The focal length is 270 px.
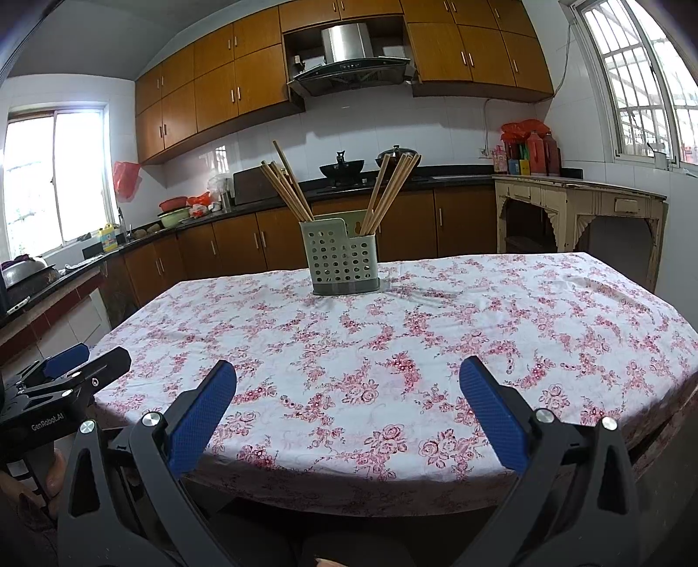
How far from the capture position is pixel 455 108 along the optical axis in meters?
1.731

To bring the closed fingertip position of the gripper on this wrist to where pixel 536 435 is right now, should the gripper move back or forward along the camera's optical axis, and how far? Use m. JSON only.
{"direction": "back", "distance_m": 0.073}

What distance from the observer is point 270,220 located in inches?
66.54

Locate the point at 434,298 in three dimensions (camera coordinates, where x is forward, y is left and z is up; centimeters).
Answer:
(44.5, -14.7, -2.6)

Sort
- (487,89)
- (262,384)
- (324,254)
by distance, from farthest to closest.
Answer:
(487,89) → (324,254) → (262,384)

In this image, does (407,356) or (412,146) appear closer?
(407,356)

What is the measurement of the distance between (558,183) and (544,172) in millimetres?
1126

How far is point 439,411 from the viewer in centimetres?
22.9

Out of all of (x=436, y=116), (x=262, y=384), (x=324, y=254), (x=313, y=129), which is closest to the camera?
(x=262, y=384)

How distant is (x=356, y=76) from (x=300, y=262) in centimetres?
141.5

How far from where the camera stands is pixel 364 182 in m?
1.725

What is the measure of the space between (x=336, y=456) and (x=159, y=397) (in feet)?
0.830

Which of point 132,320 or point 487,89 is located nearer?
point 132,320

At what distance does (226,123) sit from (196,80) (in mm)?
579

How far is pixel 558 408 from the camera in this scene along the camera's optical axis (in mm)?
186

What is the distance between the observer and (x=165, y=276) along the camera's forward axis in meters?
1.675

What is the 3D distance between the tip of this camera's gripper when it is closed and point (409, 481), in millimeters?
138

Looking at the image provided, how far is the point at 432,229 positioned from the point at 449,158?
0.796 metres

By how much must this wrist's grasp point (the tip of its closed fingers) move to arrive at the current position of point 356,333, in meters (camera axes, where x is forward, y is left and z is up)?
(0.251, -0.010, -0.034)

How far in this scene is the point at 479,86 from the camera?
1393mm

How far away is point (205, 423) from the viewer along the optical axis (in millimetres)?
77

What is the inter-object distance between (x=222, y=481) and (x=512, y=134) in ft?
7.983

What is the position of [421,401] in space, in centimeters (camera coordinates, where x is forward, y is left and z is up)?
(24.6, -7.3, -11.8)

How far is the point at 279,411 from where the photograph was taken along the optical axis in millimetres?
255

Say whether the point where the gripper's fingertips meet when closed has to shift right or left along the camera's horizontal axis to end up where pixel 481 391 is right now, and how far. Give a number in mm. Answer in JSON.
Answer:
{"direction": "right", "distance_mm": 51}

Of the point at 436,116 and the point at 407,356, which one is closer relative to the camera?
the point at 407,356

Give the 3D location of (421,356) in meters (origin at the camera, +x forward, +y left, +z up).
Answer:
(0.310, -0.088, -0.088)
